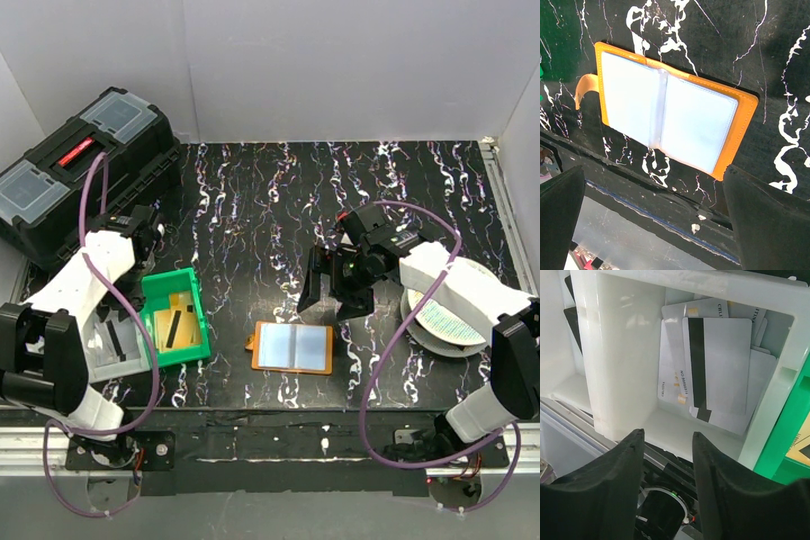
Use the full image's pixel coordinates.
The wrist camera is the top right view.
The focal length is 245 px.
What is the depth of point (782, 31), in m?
0.15
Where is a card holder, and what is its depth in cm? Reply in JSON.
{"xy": [670, 112], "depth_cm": 23.0}
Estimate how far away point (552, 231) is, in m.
0.10
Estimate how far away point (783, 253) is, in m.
0.08
